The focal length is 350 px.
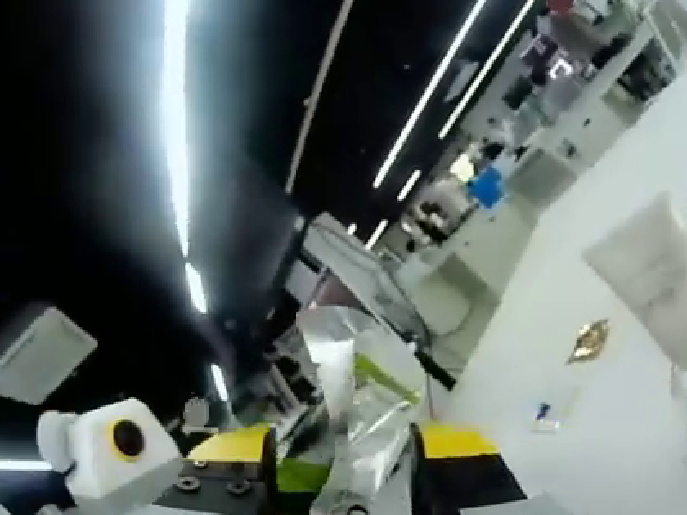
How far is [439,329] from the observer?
139.29 inches

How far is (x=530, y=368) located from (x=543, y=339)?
0.062 m

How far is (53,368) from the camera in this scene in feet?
6.763

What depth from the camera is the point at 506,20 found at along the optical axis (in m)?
3.716

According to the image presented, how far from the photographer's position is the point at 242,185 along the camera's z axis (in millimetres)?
649

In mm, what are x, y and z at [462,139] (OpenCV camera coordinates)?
(1823, -1837, 4936)

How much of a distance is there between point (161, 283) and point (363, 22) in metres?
3.307

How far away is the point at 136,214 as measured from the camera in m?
2.375

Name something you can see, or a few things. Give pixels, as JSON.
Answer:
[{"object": "white tube", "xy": [651, 275]}]

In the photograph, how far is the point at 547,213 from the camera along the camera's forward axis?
41.14 inches

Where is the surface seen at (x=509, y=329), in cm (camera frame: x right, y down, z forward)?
(34.8, 14.7, 65.8)

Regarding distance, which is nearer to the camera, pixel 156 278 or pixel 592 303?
pixel 592 303

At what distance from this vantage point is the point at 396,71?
381.7cm

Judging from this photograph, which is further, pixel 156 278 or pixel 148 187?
pixel 156 278

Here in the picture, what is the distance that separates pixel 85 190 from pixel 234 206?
2.024 metres

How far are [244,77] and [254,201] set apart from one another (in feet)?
7.678

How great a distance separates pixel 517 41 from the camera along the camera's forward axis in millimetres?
3821
